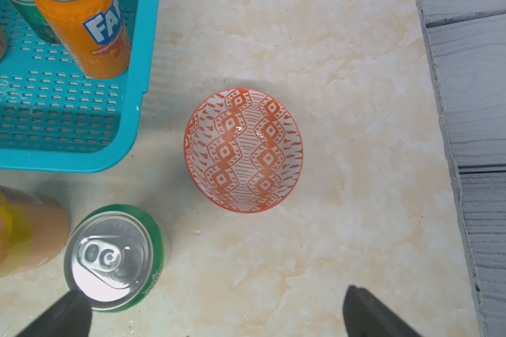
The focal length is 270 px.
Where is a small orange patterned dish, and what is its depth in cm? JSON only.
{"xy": [243, 144], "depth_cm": 30.0}
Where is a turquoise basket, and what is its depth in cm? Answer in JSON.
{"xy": [22, 114], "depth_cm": 29.1}
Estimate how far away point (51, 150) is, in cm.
28.2
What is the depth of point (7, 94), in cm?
29.6
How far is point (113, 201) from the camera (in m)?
0.282
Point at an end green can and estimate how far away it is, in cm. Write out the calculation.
Pixel: (116, 251)
Edges: (79, 224), (150, 289)
Size in pixels = √((150 − 79)² + (289 − 224)²) = 96 px
True size ≈ 6.0 cm
Depth = focal length × true size / size in pixels = 270 × 6.0 / 96 = 16.9 cm
